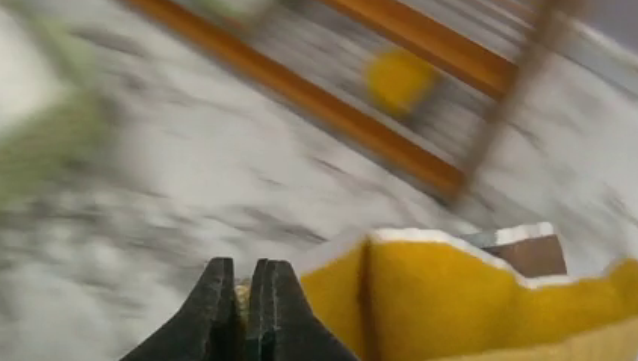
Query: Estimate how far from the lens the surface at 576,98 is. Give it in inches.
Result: 19.6 in
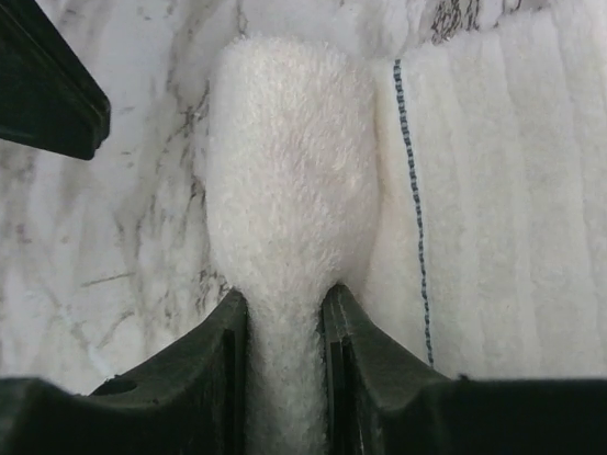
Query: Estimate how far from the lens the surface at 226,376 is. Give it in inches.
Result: 3.5 in
